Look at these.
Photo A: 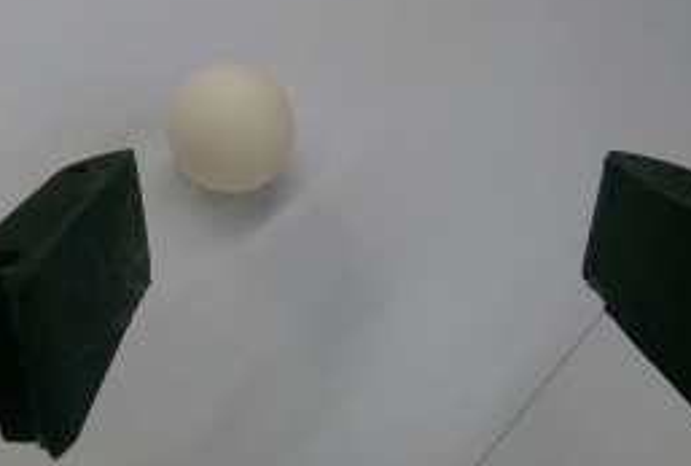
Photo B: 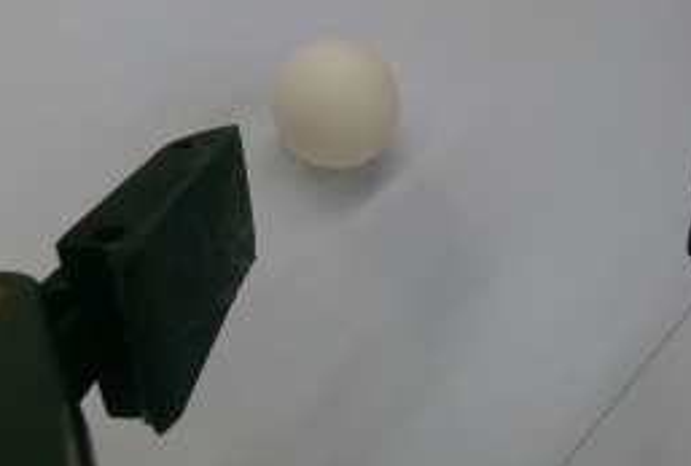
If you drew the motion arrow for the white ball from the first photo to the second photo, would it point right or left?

right

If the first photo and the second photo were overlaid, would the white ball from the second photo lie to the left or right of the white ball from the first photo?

right

